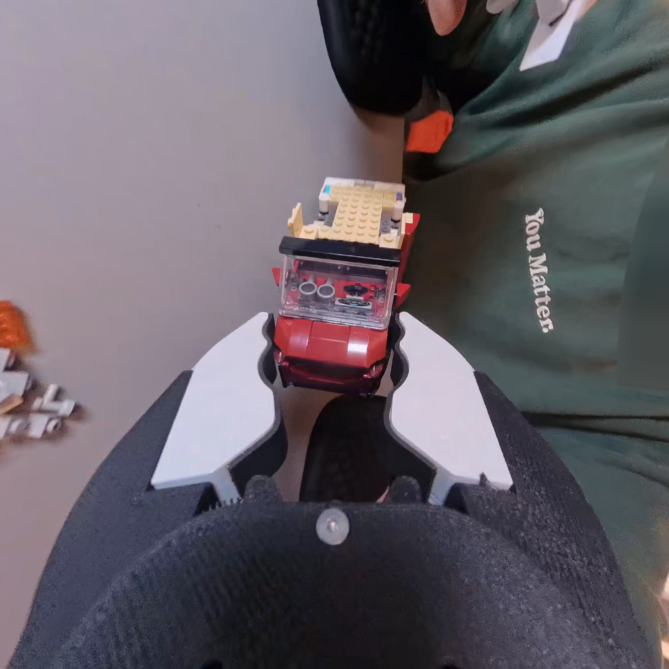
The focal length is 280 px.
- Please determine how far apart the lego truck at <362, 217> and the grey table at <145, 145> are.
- I'd say 0.111 metres.
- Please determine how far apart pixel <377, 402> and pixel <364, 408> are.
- I'd say 0.035 metres.
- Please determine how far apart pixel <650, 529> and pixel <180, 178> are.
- I'd say 0.430 metres.
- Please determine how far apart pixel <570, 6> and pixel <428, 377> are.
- I'd say 0.128 metres.
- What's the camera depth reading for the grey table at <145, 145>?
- Around 0.136 metres.
